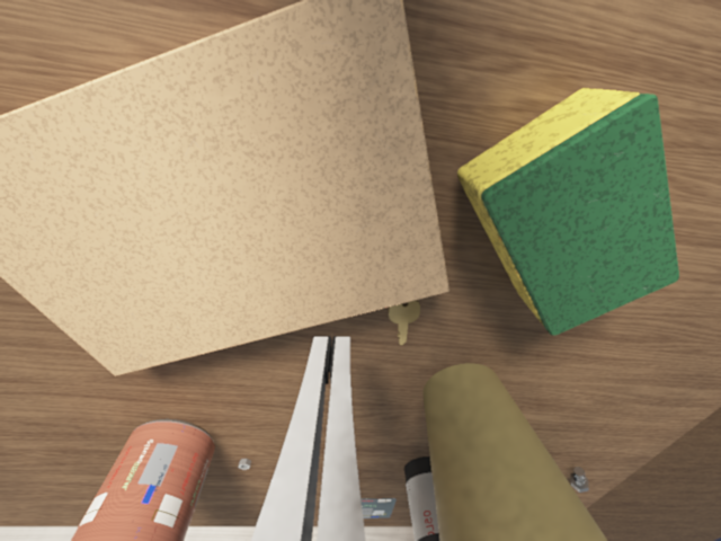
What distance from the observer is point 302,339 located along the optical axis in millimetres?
209

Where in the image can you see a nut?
[245, 463]

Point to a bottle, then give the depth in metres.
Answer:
(421, 499), 0.277 metres

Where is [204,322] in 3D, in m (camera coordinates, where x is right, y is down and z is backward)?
(-0.084, 0.028, -0.166)

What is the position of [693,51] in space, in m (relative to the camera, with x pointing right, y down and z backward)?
(0.139, -0.091, -0.128)

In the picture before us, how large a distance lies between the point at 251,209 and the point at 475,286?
137mm

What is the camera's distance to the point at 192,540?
1.724ft

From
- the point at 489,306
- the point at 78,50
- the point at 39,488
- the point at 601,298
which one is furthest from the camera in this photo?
the point at 39,488

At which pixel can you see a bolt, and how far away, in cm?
(579, 479), 32.3 cm

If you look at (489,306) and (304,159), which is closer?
(304,159)

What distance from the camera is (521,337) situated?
0.715 feet

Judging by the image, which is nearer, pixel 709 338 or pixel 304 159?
pixel 304 159

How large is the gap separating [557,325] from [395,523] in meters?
0.383

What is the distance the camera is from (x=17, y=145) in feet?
0.377

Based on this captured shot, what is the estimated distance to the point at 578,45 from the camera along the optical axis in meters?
0.125

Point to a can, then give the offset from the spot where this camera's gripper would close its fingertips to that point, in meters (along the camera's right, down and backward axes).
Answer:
(151,485), offset (-0.129, 0.114, -0.074)

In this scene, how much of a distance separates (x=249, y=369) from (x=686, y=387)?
1.179ft

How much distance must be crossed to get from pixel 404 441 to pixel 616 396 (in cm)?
18.6

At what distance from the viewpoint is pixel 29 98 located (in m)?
0.126

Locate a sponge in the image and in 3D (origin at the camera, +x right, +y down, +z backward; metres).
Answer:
[580, 206], at (0.088, -0.025, -0.123)

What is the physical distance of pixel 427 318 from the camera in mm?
203

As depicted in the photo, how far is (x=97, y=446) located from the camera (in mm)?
267

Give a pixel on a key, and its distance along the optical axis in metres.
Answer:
(404, 317), 0.197 metres
